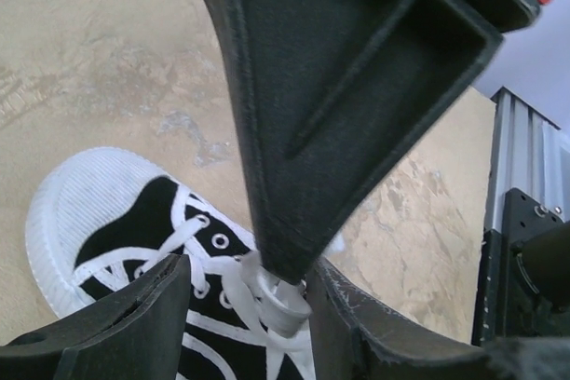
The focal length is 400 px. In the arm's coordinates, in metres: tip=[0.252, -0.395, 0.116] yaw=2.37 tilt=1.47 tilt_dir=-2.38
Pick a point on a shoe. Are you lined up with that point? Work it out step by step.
Shoe: at (115, 214)
Where the gripper would land if lowered straight down: (246, 263)
Offset right in the image ≈ -0.052 m
Offset up in the image ≈ 0.045 m
Image right, in the arm's axes = (cos(yaw), sin(yaw)) = (cos(2.37), sin(2.37)) = (-0.717, 0.697)
Image up, in the arm's axes = (-sin(yaw), cos(yaw)) = (-0.697, -0.717)
Move = offset right * image right + offset up * image up = -0.052 * (-0.717, 0.697) + 0.045 * (-0.697, -0.717) = (0.006, -0.069) m
Goal = tip + move = (0.252, -0.395) + (0.006, -0.069) = (0.258, -0.464) m
Length of the move = sqrt(0.006^2 + (-0.069)^2) = 0.069 m
Lined up (within 0.02 m)? 0.069 >= 0.02, so no
